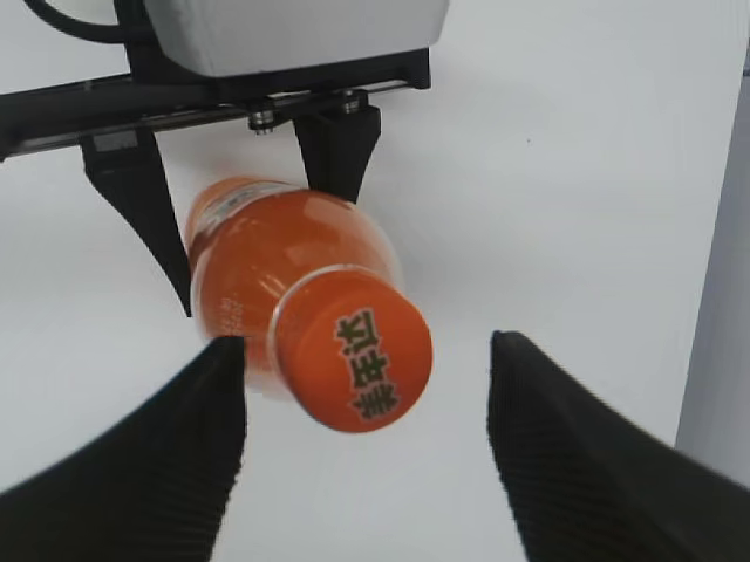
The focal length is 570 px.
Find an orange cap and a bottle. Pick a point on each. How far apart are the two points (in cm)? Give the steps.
Orange cap: at (353, 340), depth ≈ 10.6 cm
Bottle: at (316, 351), depth ≈ 10.5 cm
Difference across the image ≈ 0.7 cm
Depth difference = 10.6 − 10.5 = 0.1 cm
Straight-line distance = √(difference across the image² + depth difference²) = √(0.7² + 0.1²) = 0.7 cm
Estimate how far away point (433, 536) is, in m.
0.391
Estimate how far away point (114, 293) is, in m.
0.311
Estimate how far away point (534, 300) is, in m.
0.395
